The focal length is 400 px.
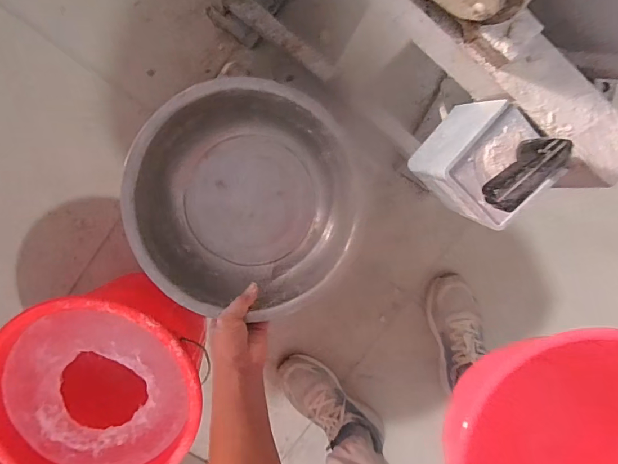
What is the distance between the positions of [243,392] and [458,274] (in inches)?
22.75

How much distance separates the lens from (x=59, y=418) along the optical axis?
0.644 meters

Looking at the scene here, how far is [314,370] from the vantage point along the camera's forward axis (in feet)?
2.914

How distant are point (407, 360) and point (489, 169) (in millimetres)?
724

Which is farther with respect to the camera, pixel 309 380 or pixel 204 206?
pixel 309 380

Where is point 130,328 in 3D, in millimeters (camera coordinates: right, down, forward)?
(-272, 147, 614)

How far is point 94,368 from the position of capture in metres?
0.778

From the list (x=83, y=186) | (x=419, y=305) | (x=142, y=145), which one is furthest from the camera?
(x=419, y=305)

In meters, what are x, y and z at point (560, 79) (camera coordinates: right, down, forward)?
(0.208, -0.126, 0.333)

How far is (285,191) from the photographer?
0.663 meters

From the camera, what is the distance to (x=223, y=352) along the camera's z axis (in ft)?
1.755

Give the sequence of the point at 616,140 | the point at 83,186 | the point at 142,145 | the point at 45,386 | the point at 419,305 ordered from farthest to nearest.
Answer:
the point at 419,305, the point at 83,186, the point at 45,386, the point at 142,145, the point at 616,140

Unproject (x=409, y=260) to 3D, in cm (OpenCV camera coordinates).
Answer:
(22.3, 6.3, 89.4)

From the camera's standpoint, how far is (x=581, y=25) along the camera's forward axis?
31.5cm

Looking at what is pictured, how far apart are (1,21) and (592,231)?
1.403 metres

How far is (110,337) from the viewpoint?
61.4 cm

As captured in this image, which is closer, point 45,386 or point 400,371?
point 45,386

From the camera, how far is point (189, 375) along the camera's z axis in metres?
0.595

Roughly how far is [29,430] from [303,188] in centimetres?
57.0

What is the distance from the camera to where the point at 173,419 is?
646mm

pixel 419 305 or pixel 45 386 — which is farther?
pixel 419 305

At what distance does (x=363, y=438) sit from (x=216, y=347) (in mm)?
442

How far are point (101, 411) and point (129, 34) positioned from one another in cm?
73.5
